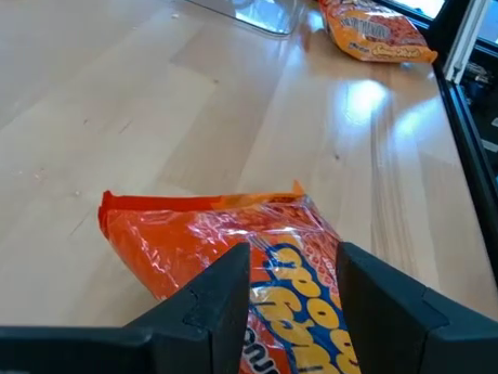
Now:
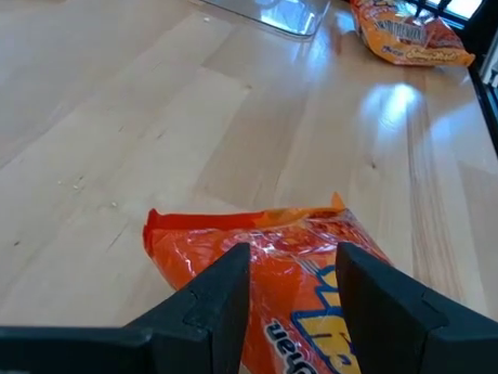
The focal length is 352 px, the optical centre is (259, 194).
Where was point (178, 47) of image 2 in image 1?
[145, 42]
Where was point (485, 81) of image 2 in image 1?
[448, 78]
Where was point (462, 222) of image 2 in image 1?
[421, 209]
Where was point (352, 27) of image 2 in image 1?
[321, 25]
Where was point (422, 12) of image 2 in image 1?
[387, 11]
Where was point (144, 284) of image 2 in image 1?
[105, 268]
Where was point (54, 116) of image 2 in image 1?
[16, 108]
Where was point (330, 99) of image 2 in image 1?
[297, 93]
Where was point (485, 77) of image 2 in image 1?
[448, 74]
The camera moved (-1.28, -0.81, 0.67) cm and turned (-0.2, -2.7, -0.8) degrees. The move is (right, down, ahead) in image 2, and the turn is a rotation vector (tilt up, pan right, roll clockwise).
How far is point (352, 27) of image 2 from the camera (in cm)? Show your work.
Match in image 1: (321, 25)
Lens distortion: small
Corrected for the turn = (321, 25) rotated by (0.2, 2.7, 0.8) degrees = (341, 23)
Parallax in x = 341 − 352 = -11 px
Pixels from centre = 341 − 259 = 82 px
Depth = (focal length × move right − pixels from centre × move ahead) ÷ parallax = (352 × (-1.28) − 82 × 0.67) ÷ (-11) = (-450.56 − 54.94) ÷ (-11) = -505.5 ÷ (-11) = 46.0 cm
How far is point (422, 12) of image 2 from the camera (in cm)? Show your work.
Match in image 1: (387, 11)
Lens distortion: small
Corrected for the turn = (387, 11) rotated by (0.2, 2.7, 0.8) degrees = (409, 8)
Parallax in x = 409 − 422 = -13 px
Pixels from centre = 409 − 259 = 150 px
Depth = (focal length × move right − pixels from centre × move ahead) ÷ parallax = (352 × (-1.28) − 150 × 0.67) ÷ (-13) = (-450.56 − 100.5) ÷ (-13) = -551.06 ÷ (-13) = 42.4 cm
